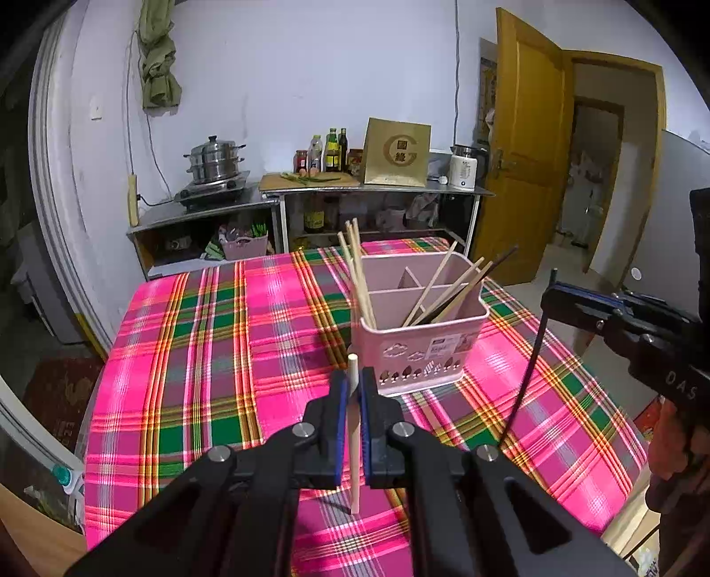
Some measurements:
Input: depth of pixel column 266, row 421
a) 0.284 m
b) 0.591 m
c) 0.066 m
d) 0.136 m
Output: a)
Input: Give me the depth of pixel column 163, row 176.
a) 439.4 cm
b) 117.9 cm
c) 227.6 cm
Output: b)
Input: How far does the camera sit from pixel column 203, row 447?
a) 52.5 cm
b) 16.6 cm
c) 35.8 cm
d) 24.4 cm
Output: d)
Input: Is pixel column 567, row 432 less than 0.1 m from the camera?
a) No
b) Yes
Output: a)
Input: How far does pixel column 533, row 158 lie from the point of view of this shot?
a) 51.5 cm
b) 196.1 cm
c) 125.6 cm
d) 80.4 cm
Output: c)
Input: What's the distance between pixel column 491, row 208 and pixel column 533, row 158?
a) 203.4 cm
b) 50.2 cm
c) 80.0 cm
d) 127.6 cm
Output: b)
